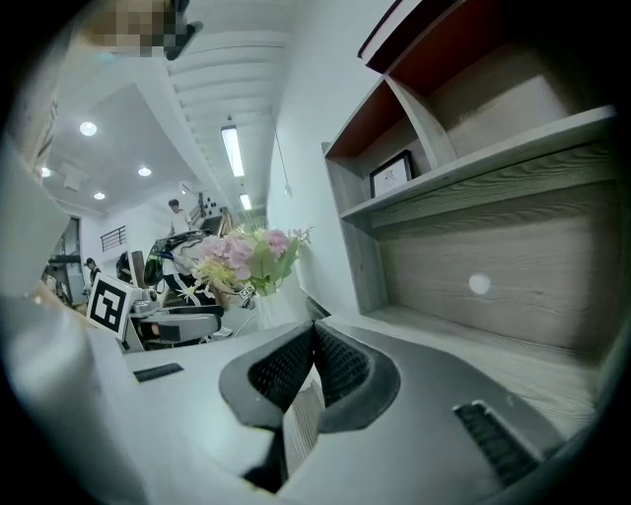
Depth to point 308,212, please. (in inches)
Answer: 43.8
Depth to point 386,296, please. (in inches)
Answer: 19.7
Depth to point 382,250, please. (in inches)
Answer: 18.8
Depth to point 311,129, please. (in inches)
Answer: 29.6
Depth to point 354,250, please. (in inches)
Answer: 18.0
